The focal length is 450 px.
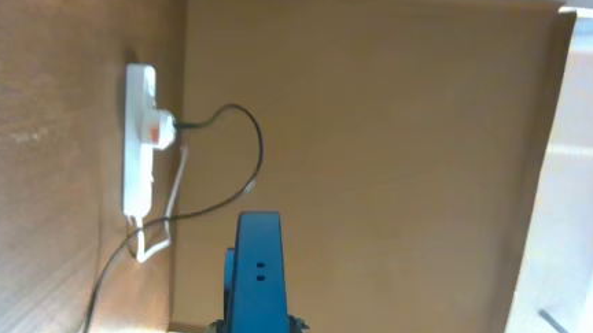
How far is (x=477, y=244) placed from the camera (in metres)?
1.047

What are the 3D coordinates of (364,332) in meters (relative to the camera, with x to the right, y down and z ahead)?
(0.164, 0.405, 1.085)

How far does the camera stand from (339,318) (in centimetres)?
107.6

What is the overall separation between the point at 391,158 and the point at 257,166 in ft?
0.976

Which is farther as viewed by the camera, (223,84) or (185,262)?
(185,262)

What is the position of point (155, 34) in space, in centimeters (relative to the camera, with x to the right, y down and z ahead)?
(-22.3, -20.8, 69.6)

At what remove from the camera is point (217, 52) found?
96.2 centimetres

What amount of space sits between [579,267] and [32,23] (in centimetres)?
298.0

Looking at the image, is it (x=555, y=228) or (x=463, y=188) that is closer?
(x=463, y=188)

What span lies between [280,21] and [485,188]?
0.578 meters

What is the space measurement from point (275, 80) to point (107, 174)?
523mm

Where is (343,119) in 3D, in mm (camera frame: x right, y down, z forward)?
(100, -100, 989)

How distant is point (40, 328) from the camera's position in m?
0.374

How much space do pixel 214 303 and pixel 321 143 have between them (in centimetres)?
46.3

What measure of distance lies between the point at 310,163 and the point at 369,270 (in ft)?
0.955

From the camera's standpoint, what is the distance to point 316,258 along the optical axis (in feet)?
3.424

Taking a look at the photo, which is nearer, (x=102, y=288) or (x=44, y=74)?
(x=44, y=74)

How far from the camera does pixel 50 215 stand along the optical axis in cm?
38.2

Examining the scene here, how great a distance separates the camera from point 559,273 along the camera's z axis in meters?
2.624

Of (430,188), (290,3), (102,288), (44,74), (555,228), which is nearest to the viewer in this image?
(44,74)

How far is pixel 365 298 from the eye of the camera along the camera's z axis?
1.067 meters

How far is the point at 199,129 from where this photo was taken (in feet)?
3.241

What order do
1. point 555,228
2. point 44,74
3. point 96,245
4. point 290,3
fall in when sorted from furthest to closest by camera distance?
point 555,228
point 290,3
point 96,245
point 44,74
